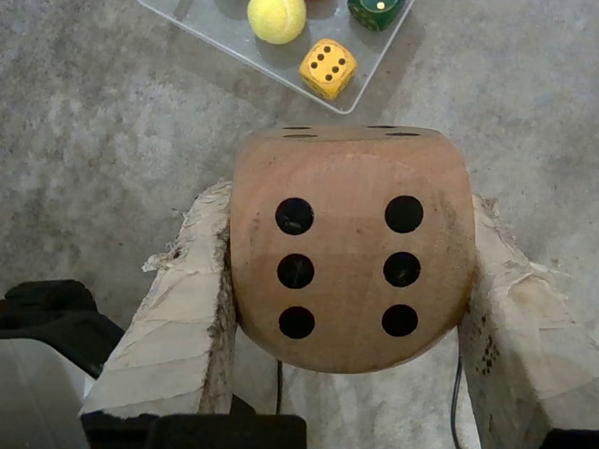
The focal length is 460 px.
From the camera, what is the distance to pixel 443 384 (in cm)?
57.0

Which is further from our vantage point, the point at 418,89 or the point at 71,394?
the point at 418,89

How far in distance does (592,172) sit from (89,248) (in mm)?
630

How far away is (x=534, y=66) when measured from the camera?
536 mm

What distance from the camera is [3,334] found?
343mm

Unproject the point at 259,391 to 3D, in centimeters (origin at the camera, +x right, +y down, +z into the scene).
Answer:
(-5.3, 21.6, 58.5)

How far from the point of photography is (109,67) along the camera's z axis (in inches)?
22.30

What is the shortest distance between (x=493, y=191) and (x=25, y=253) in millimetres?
597

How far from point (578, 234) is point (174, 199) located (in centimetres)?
50.0

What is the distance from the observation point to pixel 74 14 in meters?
0.565

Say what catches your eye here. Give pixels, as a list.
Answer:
- tan wooden die (352, 251)

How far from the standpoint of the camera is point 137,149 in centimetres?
57.1

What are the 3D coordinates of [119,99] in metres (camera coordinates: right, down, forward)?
(-0.226, -0.156, 0.568)

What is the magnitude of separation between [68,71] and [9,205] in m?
0.189

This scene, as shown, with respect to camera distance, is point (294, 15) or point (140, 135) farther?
point (140, 135)

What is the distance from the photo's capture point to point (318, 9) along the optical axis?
1.772 feet

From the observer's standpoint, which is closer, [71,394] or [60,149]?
[71,394]

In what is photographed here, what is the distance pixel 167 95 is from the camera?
56.4 centimetres
